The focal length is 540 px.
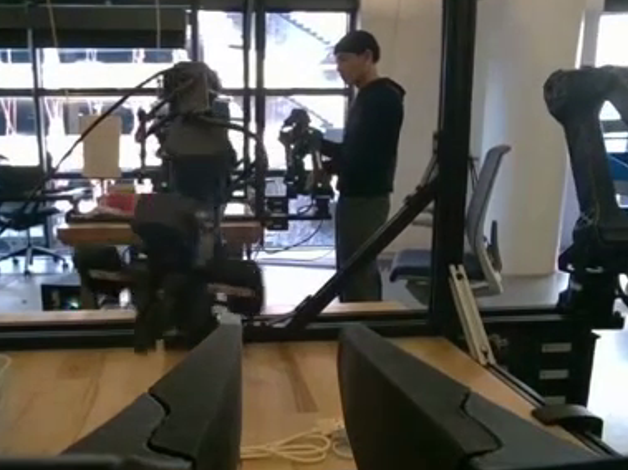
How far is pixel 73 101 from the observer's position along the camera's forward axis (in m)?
3.57

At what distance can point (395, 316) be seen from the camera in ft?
2.69

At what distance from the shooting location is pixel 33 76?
3.52 meters

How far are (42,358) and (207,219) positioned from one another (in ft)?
1.18

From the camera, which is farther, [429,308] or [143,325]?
[429,308]

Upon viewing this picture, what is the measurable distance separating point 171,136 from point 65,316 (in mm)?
443

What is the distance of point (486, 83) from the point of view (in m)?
3.99

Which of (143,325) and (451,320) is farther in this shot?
(451,320)

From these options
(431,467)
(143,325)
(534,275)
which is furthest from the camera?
(534,275)

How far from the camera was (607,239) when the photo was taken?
81.0 centimetres

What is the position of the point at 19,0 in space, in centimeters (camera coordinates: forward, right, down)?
(353.0, -204.0, -163.0)

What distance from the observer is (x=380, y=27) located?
3841 millimetres

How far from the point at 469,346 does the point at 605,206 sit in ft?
0.94

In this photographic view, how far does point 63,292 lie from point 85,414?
198.6 cm

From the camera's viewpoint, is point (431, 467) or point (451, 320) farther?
point (451, 320)

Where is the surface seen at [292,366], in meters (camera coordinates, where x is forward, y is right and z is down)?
(0.671, -0.029, 0.166)

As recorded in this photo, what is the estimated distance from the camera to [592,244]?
82.4 cm

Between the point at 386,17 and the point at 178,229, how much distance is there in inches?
147.31

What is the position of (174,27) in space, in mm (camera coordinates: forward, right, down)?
(3796, -1001, -1486)

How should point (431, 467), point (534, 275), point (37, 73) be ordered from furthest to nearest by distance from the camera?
point (534, 275) → point (37, 73) → point (431, 467)

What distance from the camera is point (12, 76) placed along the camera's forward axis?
3499 millimetres

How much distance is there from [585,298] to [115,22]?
147.82 inches

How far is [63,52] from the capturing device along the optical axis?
363.7 cm
